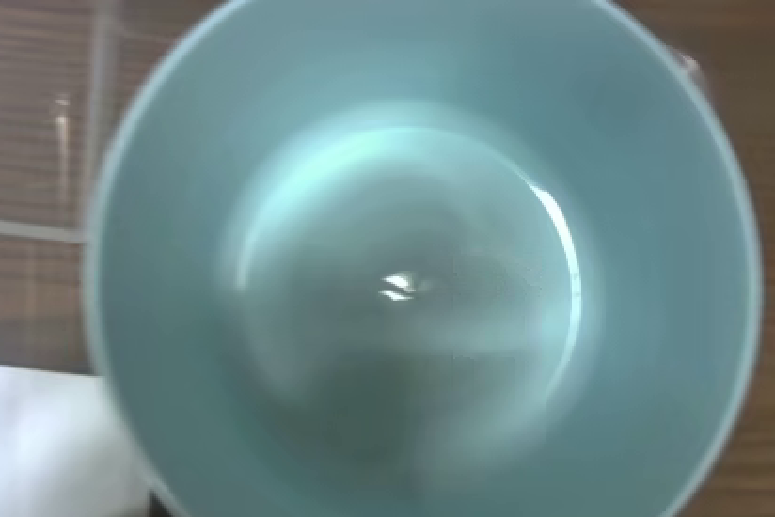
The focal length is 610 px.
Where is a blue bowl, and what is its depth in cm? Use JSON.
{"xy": [422, 252], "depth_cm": 17.0}
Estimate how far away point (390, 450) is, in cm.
16.6
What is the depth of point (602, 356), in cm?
15.6
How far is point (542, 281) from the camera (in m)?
0.166
